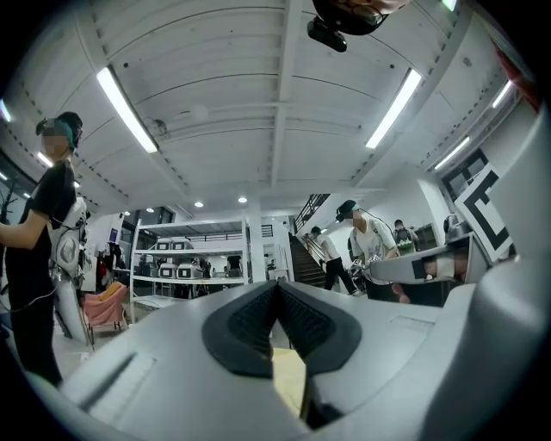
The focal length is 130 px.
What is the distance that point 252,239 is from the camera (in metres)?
2.35

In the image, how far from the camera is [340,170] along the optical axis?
2.72 metres

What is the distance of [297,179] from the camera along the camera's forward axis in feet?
9.61

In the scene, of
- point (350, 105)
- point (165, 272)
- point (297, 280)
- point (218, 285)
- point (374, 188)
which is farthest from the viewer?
point (297, 280)

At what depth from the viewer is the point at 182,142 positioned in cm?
160.4

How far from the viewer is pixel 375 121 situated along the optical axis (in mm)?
1503

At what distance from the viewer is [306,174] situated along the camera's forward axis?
277.0 cm

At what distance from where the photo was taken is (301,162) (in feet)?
7.92

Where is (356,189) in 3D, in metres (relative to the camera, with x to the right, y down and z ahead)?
(2.195, -0.726, 3.064)

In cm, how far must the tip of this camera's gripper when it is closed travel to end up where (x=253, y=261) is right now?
221.6

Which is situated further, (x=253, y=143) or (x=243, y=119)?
(x=253, y=143)

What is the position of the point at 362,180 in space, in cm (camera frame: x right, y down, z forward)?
(210.9, -86.4, 270.6)

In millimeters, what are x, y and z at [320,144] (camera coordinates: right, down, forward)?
(807, -1259, 2014)

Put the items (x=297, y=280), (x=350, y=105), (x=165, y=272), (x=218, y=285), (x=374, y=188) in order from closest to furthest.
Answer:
1. (x=350, y=105)
2. (x=165, y=272)
3. (x=218, y=285)
4. (x=374, y=188)
5. (x=297, y=280)

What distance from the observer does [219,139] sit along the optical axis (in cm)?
173.0

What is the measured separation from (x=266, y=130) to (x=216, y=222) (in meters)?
1.60

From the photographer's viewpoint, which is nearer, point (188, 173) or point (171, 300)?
point (171, 300)

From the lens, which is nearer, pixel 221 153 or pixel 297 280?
pixel 221 153

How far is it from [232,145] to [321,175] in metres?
2.02

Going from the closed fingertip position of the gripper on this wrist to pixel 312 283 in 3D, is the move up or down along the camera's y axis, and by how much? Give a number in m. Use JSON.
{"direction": "down", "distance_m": 2.191}

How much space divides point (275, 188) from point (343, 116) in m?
1.87

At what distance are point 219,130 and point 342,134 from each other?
6.443 feet

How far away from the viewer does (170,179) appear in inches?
79.76

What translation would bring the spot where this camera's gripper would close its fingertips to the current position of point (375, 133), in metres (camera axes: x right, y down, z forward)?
(1.382, -1.197, 1.205)

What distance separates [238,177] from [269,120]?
4.548ft

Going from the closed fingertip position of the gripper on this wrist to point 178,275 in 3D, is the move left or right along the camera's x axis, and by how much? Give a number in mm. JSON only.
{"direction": "left", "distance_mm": 1528}

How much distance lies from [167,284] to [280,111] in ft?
16.97
